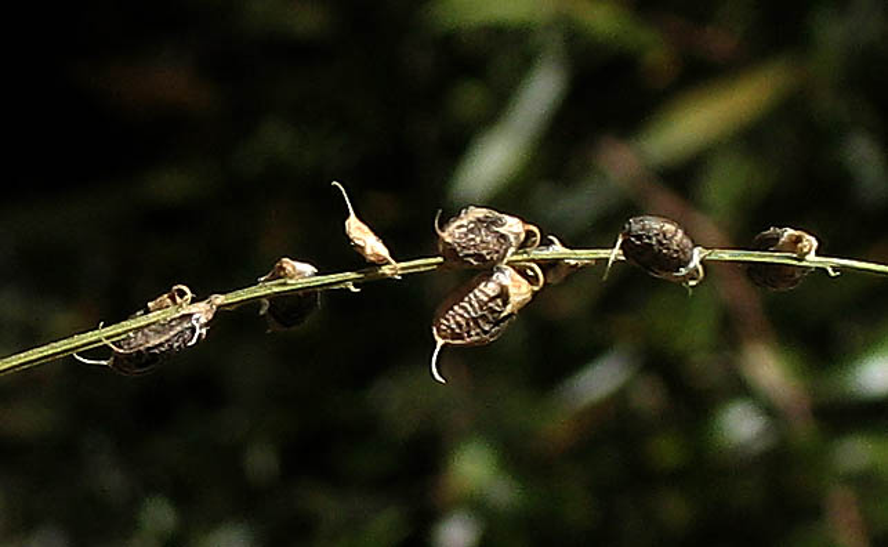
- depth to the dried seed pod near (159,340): 7.9 cm
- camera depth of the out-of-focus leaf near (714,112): 16.3 cm
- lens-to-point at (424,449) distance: 15.8 cm
